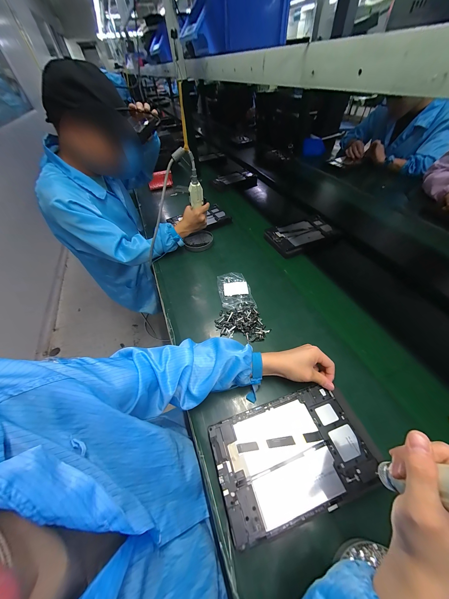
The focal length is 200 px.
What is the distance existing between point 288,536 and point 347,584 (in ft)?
0.463

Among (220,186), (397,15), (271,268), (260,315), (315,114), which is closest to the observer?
(397,15)

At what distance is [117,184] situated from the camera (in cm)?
77.3

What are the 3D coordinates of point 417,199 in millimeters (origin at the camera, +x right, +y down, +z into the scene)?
(966, -500, 992)

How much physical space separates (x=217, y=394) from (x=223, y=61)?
2.917ft

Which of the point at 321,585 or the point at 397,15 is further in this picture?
the point at 397,15

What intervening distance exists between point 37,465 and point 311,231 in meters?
0.862

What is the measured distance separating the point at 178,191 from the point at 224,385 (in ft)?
3.543

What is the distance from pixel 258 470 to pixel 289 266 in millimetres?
547

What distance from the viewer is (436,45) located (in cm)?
20.0

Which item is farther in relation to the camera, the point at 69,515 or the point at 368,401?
the point at 368,401

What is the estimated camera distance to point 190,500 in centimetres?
35.2

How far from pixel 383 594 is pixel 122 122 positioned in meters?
1.046

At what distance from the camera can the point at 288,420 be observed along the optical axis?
359 mm

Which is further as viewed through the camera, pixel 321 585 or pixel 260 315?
pixel 260 315

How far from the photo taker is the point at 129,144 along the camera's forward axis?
709 millimetres

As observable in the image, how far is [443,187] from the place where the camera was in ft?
2.638

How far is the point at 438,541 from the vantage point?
15.0 centimetres

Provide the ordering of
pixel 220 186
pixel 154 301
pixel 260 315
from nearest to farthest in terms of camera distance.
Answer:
pixel 260 315, pixel 154 301, pixel 220 186

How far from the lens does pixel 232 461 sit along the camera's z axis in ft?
1.061

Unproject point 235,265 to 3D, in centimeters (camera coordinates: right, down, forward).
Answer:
(4.0, -11.9, 70.2)

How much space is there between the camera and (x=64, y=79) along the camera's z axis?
1.606 ft

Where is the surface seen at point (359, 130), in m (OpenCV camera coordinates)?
(0.855, -1.066, 1.253)
